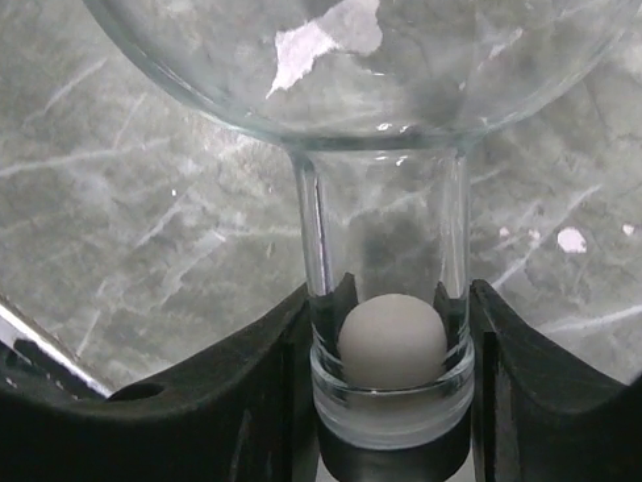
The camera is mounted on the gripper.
**Question:** Depth-wise, the spot at pixel (55, 128) or the spot at pixel (119, 386): which comes first?
**Answer:** spot at pixel (55, 128)

**Question:** How long would a straight line from the spot at pixel (46, 261) to the spot at pixel (119, 386) be? (in metres)
**Answer:** 0.04

**Question:** In this photo, does the spot at pixel (442, 100) lie less than 0.2 metres from the point the shot was taken from? Reply YES or NO.
**Answer:** YES

**Question:** How far off is the spot at pixel (46, 261) from whoever took this picture? (in metres)
**Answer:** 0.18

**Question:** From where this photo was taken, how far away is the spot at pixel (66, 348)? (in metres)
**Answer:** 0.19

